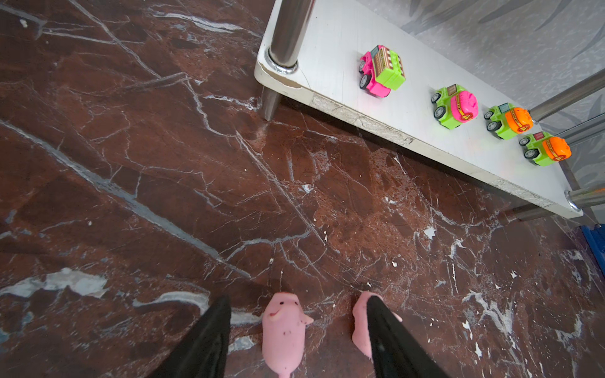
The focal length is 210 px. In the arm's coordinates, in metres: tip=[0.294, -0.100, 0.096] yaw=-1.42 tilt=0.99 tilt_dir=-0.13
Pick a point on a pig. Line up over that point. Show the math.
Pig: at (286, 320)
Going straight down, the gripper lands at: (255, 307)
Offset right in the image: about 0.017 m
Offset up in the image: about -0.008 m
Image right, in the arm's axes = (cos(yaw), sin(yaw)) = (cos(-1.42), sin(-1.42)) = (0.150, -0.989)
Image up, in the arm's axes = (-sin(yaw), cos(yaw)) = (0.989, 0.150)
Move = offset right * image right + offset up * image up = 0.017 * (0.150, -0.989) + (-0.008) * (0.989, 0.150) = (-0.005, -0.018) m
New position = tip + move = (0.294, -0.100) + (-0.005, -0.018) = (0.289, -0.118) m
Distance to move = sqrt((-0.005)^2 + (-0.018)^2) = 0.019 m
Lined up before the move (within 0.02 m)? 0.019 < 0.02, so yes
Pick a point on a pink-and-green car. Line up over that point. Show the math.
Pink-and-green car: at (381, 68)
Going straight down, the gripper lands at: (255, 307)
Offset right in the image: about 0.077 m
Offset up in the image: about 0.179 m
Image right, in the arm's axes = (cos(yaw), sin(yaw)) = (cos(-1.42), sin(-1.42)) = (0.150, -0.989)
Image up, in the arm's axes = (-sin(yaw), cos(yaw)) = (0.989, 0.150)
Move = offset right * image right + offset up * image up = 0.077 * (0.150, -0.989) + 0.179 * (0.989, 0.150) = (0.189, -0.049) m
New position = tip + move = (0.294, -0.100) + (0.189, -0.049) = (0.483, -0.149) m
Distance to move = sqrt(0.189^2 + (-0.049)^2) = 0.195 m
Lined up before the move (within 0.02 m)? 0.195 >= 0.02, so no
